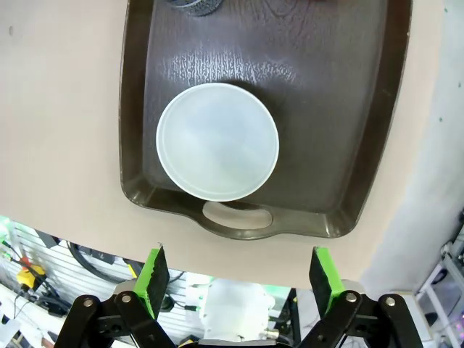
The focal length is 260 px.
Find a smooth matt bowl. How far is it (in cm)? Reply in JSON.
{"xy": [218, 137], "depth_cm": 28.4}
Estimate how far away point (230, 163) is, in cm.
29.6
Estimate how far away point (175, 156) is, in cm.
26.2
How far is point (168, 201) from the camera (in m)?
0.318
